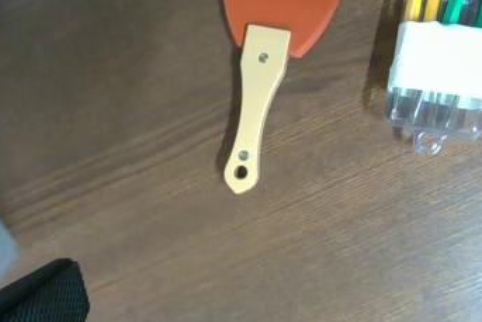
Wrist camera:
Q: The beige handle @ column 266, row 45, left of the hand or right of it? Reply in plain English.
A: The beige handle @ column 266, row 45 lies to the gripper's left.
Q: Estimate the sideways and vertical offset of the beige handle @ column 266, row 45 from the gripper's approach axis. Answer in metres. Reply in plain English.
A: In the gripper's frame, pointing the fingers straight at the beige handle @ column 266, row 45 calls for a shift of 0.03 m left and 0.03 m down.
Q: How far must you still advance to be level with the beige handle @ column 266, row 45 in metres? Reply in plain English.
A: The forward distance from the fingertips along the gripper's axis to the beige handle @ column 266, row 45 is 0.27 m.
